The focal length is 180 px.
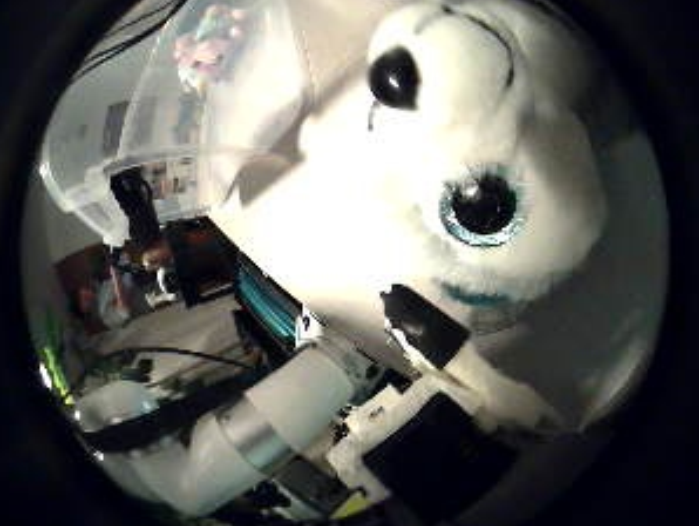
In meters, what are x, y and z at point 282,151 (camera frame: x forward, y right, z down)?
(0.128, -0.057, -0.095)

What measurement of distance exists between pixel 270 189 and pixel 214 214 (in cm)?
21.4

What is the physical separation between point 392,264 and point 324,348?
0.169 metres

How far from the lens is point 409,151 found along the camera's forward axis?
7.9 cm

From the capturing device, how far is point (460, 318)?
0.288ft

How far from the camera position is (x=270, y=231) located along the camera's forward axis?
0.550ft

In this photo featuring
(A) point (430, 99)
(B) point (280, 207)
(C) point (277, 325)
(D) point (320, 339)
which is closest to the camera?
(A) point (430, 99)

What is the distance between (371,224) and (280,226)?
3.73 inches

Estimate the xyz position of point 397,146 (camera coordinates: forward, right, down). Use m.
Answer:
(0.081, 0.026, -0.061)

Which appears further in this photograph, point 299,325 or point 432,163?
point 299,325

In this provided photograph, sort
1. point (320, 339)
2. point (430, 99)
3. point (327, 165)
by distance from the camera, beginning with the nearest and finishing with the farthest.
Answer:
1. point (430, 99)
2. point (327, 165)
3. point (320, 339)

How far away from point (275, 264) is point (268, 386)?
0.141m

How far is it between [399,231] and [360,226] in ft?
0.085

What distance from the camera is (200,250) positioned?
64.8 cm

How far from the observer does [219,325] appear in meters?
1.895

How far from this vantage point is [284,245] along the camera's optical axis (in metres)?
0.160

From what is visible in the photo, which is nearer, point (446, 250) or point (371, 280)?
point (446, 250)

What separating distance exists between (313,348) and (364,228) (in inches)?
7.49

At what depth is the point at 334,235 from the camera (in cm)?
12.3

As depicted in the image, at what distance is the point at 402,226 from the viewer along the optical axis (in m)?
0.094

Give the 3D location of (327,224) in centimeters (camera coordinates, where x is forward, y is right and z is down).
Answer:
(12.4, -1.6, -2.8)

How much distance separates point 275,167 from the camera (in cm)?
13.8

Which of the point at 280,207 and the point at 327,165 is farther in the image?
the point at 280,207
